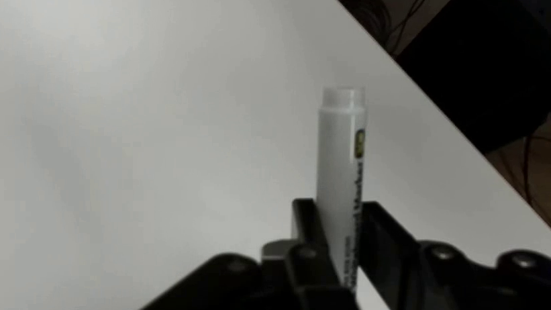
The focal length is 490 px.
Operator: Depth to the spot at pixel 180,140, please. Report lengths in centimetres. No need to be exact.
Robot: 37
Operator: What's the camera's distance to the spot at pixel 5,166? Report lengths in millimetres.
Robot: 332
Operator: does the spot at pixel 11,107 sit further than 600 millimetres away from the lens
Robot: no
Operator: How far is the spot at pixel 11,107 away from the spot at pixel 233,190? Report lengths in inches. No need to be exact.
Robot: 7
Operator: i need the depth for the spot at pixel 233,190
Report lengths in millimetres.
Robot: 364
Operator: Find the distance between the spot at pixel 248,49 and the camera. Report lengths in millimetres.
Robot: 401
